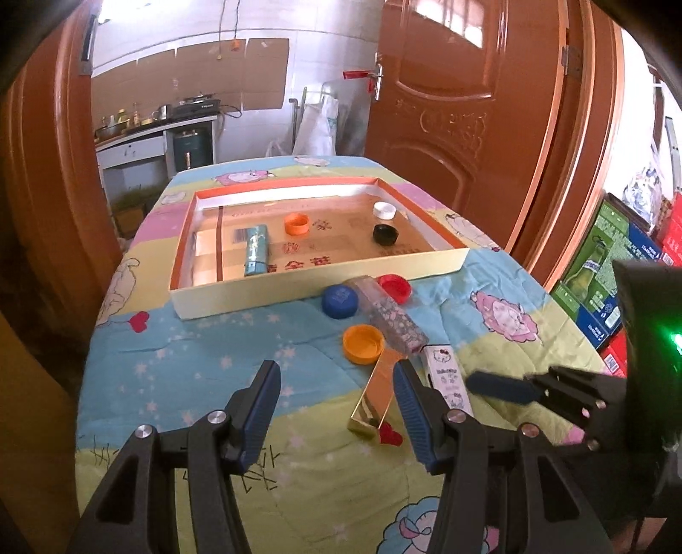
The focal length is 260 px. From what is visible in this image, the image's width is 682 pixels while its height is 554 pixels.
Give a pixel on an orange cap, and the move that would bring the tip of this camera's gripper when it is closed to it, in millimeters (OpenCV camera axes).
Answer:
(362, 343), offset (18, -2, 59)

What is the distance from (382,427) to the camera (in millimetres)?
150

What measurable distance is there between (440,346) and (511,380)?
0.202 feet

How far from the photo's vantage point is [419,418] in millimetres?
81

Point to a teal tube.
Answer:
(255, 249)

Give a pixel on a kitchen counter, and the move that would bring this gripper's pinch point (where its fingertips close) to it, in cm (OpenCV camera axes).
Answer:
(149,136), offset (-116.0, -102.4, 92.3)

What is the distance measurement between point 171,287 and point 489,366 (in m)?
0.266

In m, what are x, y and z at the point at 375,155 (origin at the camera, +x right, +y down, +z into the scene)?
(0.164, -0.637, 1.044)

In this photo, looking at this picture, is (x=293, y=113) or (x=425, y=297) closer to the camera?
(x=425, y=297)

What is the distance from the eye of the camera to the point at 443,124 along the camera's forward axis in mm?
649

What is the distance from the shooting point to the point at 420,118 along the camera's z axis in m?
0.724

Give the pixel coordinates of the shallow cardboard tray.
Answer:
(298, 293)

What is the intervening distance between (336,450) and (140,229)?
1.251ft

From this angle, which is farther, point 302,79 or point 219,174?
point 302,79

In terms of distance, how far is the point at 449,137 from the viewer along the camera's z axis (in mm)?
646

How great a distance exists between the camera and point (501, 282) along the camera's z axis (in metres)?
0.282

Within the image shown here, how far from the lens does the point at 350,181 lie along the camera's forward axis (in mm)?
399

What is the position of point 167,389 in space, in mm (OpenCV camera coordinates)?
(-118, 63, 144)

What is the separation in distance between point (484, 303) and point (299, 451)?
0.228 meters

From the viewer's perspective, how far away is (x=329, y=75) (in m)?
1.582

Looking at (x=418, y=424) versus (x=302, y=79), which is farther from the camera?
(x=302, y=79)

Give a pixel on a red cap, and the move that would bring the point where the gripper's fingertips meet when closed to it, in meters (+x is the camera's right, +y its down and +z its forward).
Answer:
[395,287], offset (0.052, -0.044, 0.107)

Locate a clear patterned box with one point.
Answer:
[390, 313]
